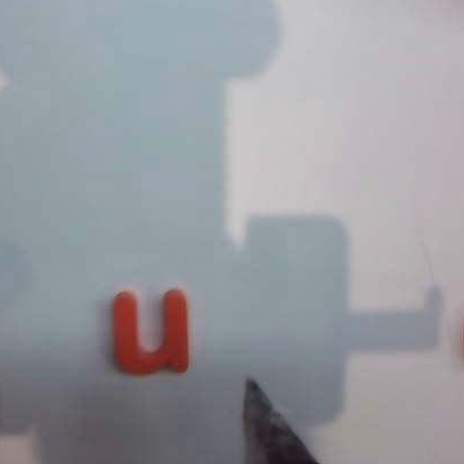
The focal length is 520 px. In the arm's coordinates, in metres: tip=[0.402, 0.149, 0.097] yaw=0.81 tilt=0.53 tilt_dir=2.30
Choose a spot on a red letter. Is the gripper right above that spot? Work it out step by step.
Red letter: at (173, 355)
Going straight down, the gripper lands at: (130, 309)
Gap right in the picture ≈ 0.013 m
Gap up in the picture ≈ -0.014 m
Picture right, in the arm's axes = (cos(yaw), sin(yaw)) = (cos(0.81), sin(0.81)) = (0.689, 0.724)
Picture up, in the arm's axes = (-sin(yaw), cos(yaw)) = (-0.724, 0.689)
Move = gap right · picture right + gap up · picture up = 0.013 · (0.689, 0.724) + (-0.014) · (-0.724, 0.689) = (0.019, 0.000) m
Goal = tip + move = (0.402, 0.149) + (0.019, 0.000) = (0.421, 0.149) m
Length of the move = √(0.019² + 0.000²) = 0.019 m
Lined up (within 0.02 m)? 0.019 < 0.02, so yes
